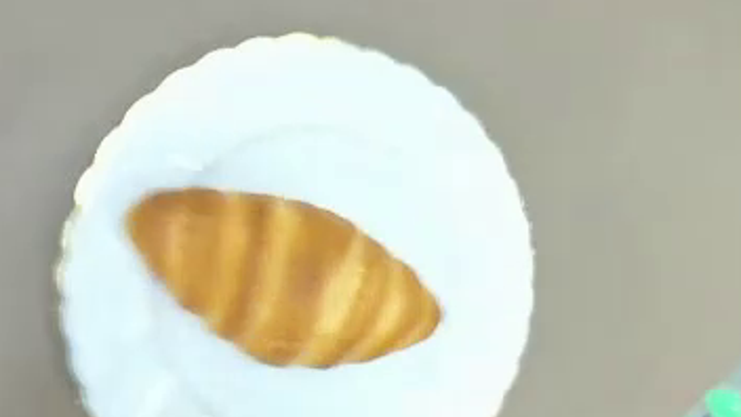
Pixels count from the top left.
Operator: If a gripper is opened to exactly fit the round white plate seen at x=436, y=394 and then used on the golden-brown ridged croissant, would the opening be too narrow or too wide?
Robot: too wide
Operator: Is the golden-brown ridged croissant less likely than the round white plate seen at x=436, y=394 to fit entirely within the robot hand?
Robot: no
